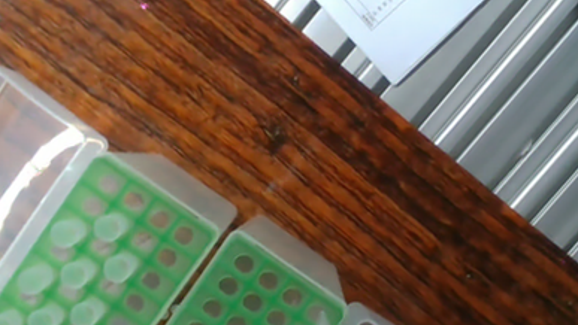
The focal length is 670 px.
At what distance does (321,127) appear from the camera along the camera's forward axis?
53.3 cm

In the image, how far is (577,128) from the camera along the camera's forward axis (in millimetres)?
524

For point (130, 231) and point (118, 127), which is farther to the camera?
point (118, 127)

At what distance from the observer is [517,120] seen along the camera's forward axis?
52.6 centimetres

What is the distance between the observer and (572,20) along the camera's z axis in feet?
1.708

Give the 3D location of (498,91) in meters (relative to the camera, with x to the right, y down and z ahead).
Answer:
(0.165, -0.056, 0.526)

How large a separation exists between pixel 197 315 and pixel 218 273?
0.094ft

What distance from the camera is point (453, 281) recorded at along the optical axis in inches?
20.93

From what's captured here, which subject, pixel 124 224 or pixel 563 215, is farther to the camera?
pixel 563 215

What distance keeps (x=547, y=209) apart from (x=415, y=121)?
128mm

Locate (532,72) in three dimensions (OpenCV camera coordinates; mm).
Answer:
(192, -72, 524)

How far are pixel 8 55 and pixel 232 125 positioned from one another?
0.179 metres

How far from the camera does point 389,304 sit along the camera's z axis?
536 millimetres

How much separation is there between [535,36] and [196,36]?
26.5 cm

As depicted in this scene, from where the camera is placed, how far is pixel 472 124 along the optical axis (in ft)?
1.732

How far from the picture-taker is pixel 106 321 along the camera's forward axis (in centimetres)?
40.7

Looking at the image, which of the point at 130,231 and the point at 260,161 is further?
the point at 260,161

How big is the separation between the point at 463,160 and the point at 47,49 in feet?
1.100

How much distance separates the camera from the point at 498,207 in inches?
20.76

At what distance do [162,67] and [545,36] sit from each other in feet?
0.988

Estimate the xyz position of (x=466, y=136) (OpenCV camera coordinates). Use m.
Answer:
(0.141, -0.021, 0.528)
